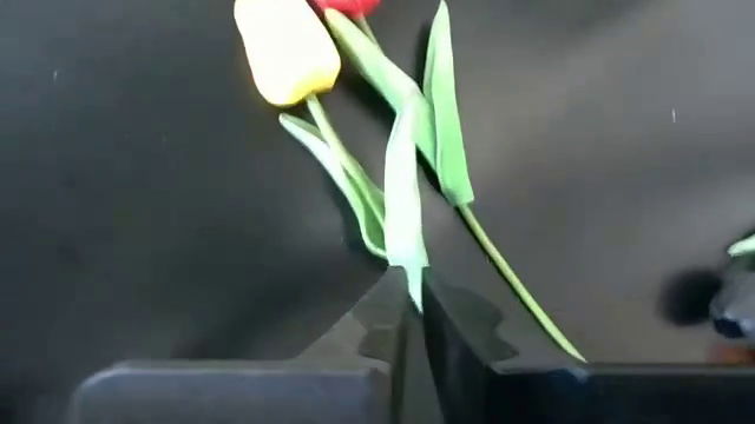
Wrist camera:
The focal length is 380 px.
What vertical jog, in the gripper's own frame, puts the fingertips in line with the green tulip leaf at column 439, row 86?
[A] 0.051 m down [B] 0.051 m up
B
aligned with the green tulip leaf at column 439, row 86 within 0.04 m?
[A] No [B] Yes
A
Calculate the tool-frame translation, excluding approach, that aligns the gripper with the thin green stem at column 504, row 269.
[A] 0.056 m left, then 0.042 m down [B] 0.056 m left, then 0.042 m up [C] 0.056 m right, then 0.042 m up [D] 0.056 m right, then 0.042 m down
D
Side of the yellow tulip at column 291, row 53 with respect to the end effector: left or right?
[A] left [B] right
A
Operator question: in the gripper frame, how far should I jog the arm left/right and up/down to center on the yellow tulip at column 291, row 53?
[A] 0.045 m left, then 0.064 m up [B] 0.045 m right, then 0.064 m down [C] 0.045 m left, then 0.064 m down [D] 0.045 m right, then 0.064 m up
A
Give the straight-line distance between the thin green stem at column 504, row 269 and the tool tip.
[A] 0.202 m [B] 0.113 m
B
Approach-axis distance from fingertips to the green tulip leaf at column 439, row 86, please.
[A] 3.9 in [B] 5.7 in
A
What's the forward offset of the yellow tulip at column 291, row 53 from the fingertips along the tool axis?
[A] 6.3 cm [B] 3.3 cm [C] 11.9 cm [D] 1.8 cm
A
